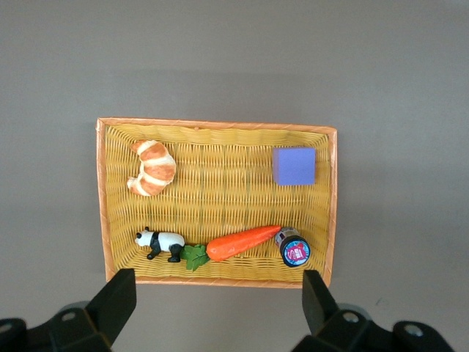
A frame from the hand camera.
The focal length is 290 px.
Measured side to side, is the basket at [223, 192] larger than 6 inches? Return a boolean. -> true
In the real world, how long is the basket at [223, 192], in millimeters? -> 398
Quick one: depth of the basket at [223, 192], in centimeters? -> 53.7
